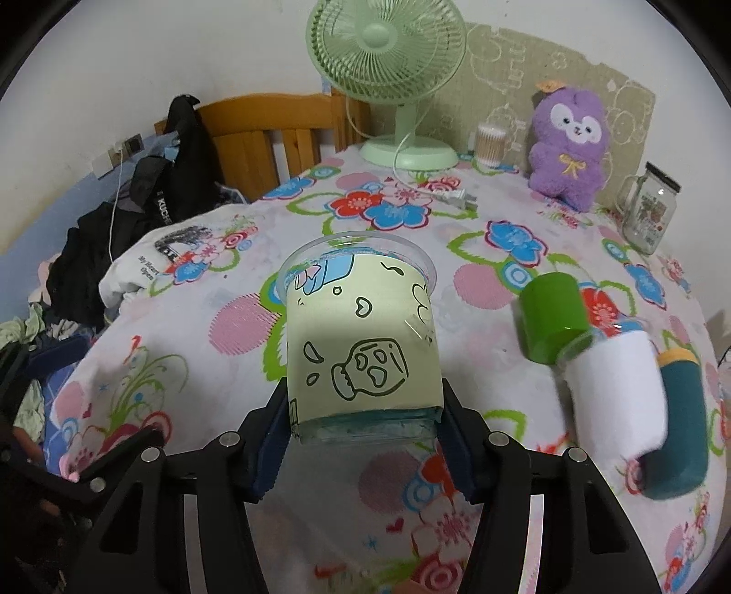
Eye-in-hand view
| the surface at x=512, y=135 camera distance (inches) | 15.5 |
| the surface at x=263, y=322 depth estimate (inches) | 8.1 |
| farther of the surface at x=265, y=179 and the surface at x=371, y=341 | surface at x=265, y=179 |
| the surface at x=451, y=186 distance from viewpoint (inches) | 14.0 |
